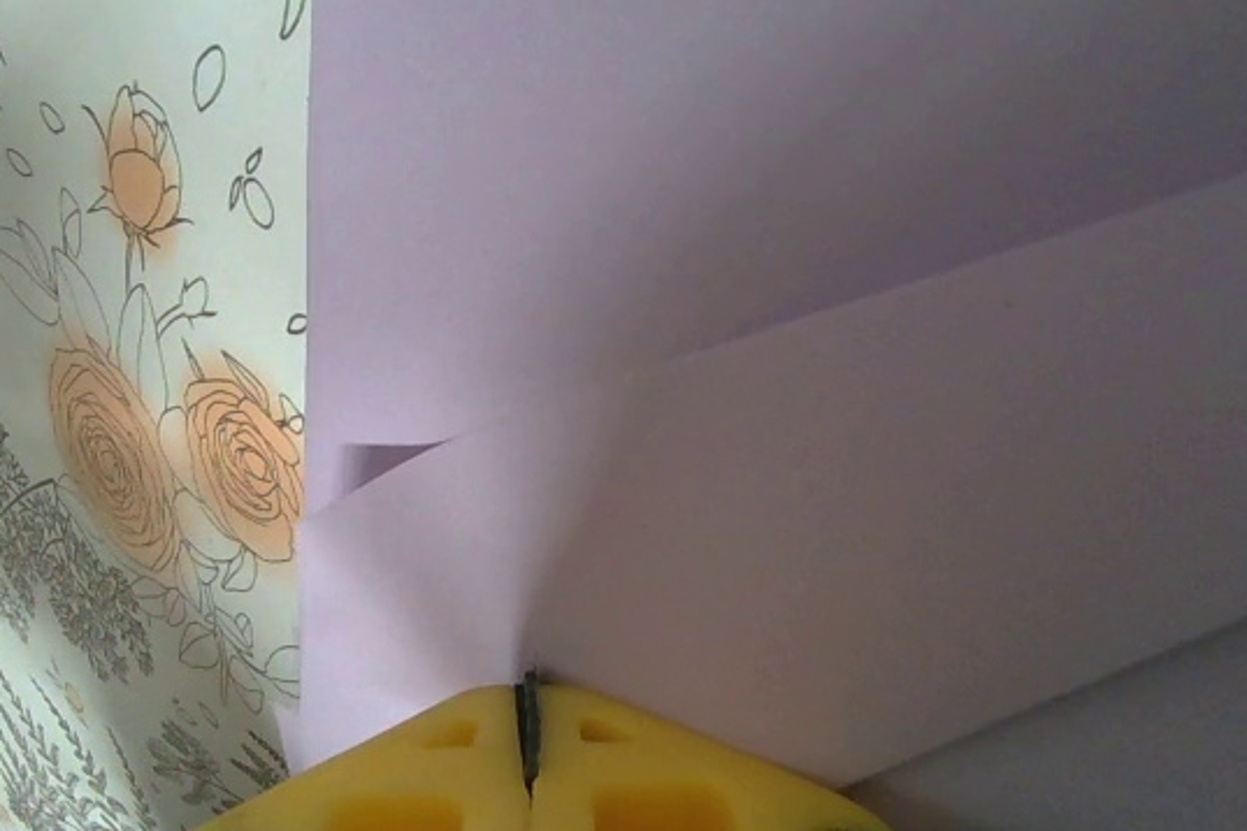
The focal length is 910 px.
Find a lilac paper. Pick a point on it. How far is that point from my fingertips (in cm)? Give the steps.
Where the fingertips would meet: at (531, 729), depth ~ 9.3 cm
Lilac paper: at (871, 525), depth ~ 6.3 cm
Forward = object depth - fingertip depth = 6.3 - 9.3 = -3.0 cm
Right of the fingertips ~ 2.3 cm
Down from the fingertips ~ -2.6 cm
Distance = sqrt(forward**2 + right**2 + down**2) = sqrt((-3.0)**2 + 2.3**2 + (-2.6)**2) = 4.6 cm
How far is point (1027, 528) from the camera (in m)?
0.056
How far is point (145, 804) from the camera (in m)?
0.197
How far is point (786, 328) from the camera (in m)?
0.063
